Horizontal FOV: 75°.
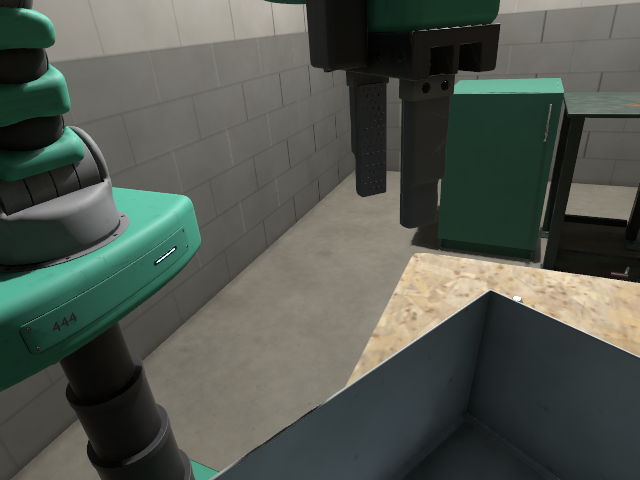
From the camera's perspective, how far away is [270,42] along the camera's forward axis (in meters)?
2.425

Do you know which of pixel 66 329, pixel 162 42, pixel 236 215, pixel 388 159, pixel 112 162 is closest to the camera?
pixel 66 329

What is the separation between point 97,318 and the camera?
1.692ft

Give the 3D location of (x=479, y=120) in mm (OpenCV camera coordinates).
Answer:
(795, -596, 2083)

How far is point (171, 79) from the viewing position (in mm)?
1790

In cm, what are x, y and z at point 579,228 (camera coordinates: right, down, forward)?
(162.1, -7.2, 260.9)

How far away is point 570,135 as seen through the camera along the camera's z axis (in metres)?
1.900

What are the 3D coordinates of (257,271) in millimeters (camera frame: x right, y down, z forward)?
(-367, 185, 2452)

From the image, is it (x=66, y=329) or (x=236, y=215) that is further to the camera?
(x=236, y=215)

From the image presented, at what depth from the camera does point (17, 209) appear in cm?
48.4

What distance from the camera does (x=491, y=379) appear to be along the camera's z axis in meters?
0.374

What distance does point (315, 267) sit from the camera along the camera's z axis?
2441mm

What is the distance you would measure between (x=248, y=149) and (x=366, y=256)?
0.929 m

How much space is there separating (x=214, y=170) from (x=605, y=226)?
2.382m

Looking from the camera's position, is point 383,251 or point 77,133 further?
point 383,251

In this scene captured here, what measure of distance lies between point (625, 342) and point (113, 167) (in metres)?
1.636

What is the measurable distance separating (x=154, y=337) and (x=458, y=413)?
1764 mm

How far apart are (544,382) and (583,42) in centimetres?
332.8

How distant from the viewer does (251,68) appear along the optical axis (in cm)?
229.3

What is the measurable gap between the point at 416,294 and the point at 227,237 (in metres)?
1.821

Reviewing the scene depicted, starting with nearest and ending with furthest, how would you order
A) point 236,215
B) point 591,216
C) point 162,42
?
point 162,42 < point 236,215 < point 591,216

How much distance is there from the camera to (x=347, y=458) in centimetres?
30.0
